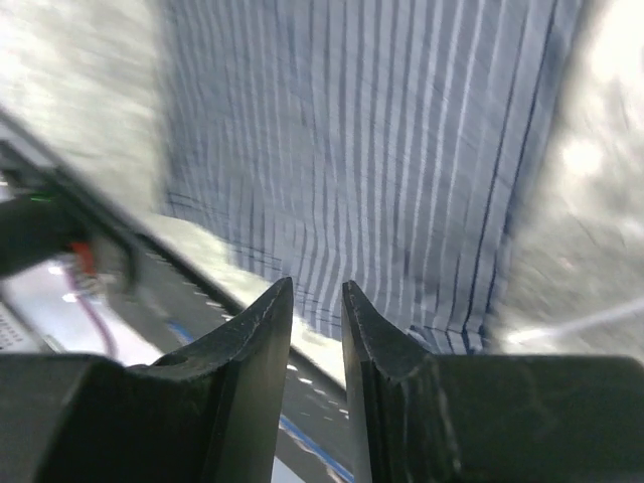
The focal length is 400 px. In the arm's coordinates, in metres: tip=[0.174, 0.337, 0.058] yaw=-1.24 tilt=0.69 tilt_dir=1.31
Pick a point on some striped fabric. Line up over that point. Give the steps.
Striped fabric: pixel (358, 140)
Spot straight below the gripper: (373, 240)
Gap right in the picture ~ -0.009 m
Gap up in the picture ~ 0.045 m
Picture right, in the arm's axes = (cos(yaw), sin(yaw)) = (cos(-1.24), sin(-1.24)) = (0.325, -0.946)
Picture up, in the arm's axes = (-sin(yaw), cos(yaw)) = (0.946, 0.325)
Move = gap right * picture right + gap up * picture up = -0.009 * (0.325, -0.946) + 0.045 * (0.946, 0.325) = (0.040, 0.023) m
Target = tip + move = (0.174, 0.337) + (0.040, 0.023) = (0.214, 0.360) m
Distance to move = sqrt(0.040**2 + 0.023**2) = 0.046 m
Lined up to begin with (within 0.02 m)? 0.046 >= 0.02, so no
